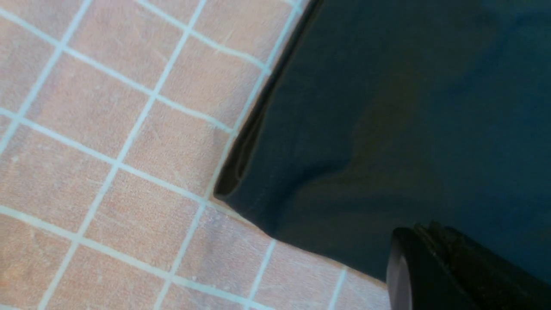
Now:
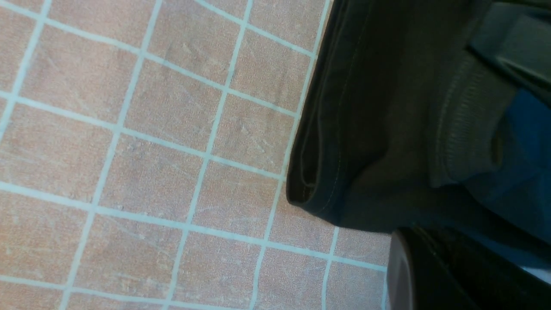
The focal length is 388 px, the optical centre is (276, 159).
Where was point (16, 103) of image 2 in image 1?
[120, 169]
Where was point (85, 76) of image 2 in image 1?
[183, 150]
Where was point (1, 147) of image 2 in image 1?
[100, 208]
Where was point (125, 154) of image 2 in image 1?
[206, 226]
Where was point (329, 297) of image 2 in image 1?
out of view
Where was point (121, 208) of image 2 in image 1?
[194, 278]
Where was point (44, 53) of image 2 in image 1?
[152, 126]
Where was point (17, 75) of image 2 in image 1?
[125, 144]
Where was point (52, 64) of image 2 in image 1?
[156, 137]
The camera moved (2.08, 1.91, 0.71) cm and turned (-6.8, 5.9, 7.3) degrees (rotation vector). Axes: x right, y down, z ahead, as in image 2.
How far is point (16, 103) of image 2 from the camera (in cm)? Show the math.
Match in image 1: (120, 169)
Lens distortion: small
Without the rotation = (120, 169) rotated by (6.8, -5.9, -7.3) degrees = (71, 146)
Disparity in x = 71 - 16 = 55 px
Pixels from centre = 71 - 276 = -205 px
Depth = (focal length * move right - pixels from centre * move ahead) / disparity = (388 * 2.08 - (-205) * 0.71) / 55 = (807.04 - (-145.55)) / 55 = 952.59 / 55 = 17.3 cm
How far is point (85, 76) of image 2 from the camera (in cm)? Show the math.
Match in image 1: (183, 150)
Lens distortion: small
Without the rotation = (183, 150) rotated by (6.8, -5.9, -7.3) degrees = (135, 118)
Disparity in x = 135 - 85 = 50 px
Pixels from centre = 135 - 276 = -141 px
Depth = (focal length * move right - pixels from centre * move ahead) / disparity = (388 * 2.08 - (-141) * 0.71) / 50 = (807.04 - (-100.11)) / 50 = 907.15 / 50 = 18.1 cm
